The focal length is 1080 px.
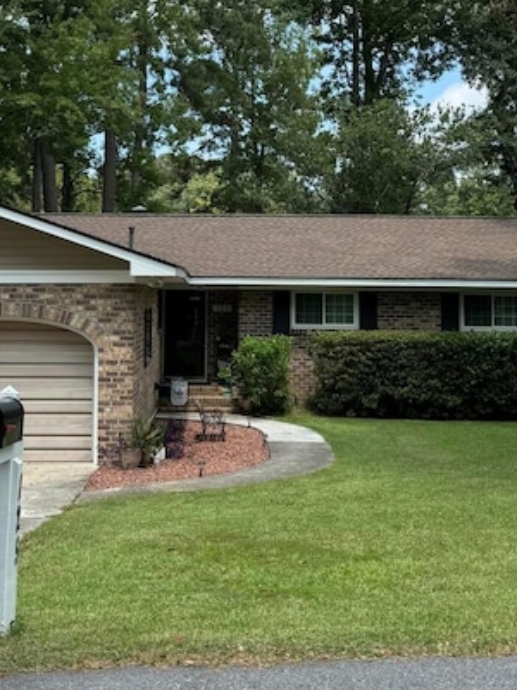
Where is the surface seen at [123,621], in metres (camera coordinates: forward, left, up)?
(6.16, 0.75, -1.51)

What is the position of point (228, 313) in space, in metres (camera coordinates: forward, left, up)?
(21.67, 0.61, 0.66)

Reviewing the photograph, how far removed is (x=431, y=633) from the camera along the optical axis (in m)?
5.91

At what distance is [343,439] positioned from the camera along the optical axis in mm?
16529

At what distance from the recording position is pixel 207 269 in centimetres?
2111

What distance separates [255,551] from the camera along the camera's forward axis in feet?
26.8

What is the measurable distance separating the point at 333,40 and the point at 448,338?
20684mm

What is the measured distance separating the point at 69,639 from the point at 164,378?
15.7m

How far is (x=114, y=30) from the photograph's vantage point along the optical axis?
109 feet

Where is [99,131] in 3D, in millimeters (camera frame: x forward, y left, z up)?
(34475, 5190, 6916)

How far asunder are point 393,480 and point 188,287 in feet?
32.6

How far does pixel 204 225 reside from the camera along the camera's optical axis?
78.9ft

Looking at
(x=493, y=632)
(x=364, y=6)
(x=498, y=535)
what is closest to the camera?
(x=493, y=632)

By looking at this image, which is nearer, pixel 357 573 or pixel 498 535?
pixel 357 573

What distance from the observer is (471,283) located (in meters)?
20.7

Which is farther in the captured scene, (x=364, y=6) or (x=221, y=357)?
(x=364, y=6)

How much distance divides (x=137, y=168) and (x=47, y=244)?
24.7m

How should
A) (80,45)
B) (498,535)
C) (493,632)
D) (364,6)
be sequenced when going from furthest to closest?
(364,6) > (80,45) > (498,535) > (493,632)

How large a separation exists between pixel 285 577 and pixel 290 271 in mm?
14081

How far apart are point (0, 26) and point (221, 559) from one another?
25.0 m

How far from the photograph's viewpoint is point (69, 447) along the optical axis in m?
14.1

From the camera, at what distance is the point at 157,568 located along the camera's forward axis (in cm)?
762

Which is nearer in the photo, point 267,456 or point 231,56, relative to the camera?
point 267,456
